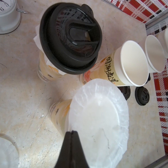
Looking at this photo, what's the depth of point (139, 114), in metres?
Depth: 0.483 metres.
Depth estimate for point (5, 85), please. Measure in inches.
Close to 8.1 inches.
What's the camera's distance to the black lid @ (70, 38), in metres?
Close to 0.109 metres.
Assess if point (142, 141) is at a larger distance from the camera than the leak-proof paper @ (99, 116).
Yes
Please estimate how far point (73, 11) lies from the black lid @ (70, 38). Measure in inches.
That's roughly 1.3 inches.
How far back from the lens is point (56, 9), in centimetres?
Close to 10.1 centimetres.
